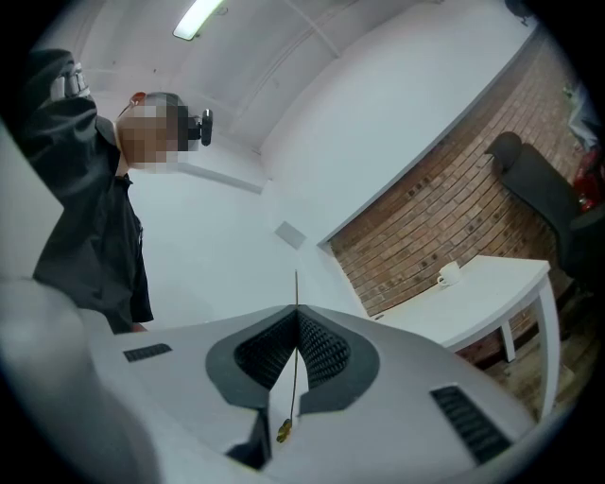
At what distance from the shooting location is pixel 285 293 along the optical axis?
2.750 feet

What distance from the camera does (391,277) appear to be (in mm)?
844

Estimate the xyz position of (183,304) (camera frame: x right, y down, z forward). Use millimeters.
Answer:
(-482, 272, 457)

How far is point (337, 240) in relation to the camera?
45.20 inches

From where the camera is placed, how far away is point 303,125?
1.289 m

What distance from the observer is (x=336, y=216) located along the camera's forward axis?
100.0 cm

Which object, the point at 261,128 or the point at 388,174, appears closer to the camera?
the point at 388,174

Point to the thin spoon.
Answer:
(285,430)

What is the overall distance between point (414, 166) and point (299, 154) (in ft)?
3.338

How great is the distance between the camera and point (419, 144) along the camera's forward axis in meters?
0.621

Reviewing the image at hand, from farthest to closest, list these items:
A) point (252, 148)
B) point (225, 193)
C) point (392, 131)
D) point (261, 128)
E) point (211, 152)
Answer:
point (252, 148) → point (261, 128) → point (211, 152) → point (225, 193) → point (392, 131)

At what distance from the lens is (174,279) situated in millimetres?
488

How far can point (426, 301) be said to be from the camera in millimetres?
638

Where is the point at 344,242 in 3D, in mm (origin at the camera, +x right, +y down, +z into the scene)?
(344, 29, 1106)

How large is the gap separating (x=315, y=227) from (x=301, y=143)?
2.985 feet

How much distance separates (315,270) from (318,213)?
17.53 inches

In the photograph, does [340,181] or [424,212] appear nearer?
[424,212]

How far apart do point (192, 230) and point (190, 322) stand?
1.599 feet
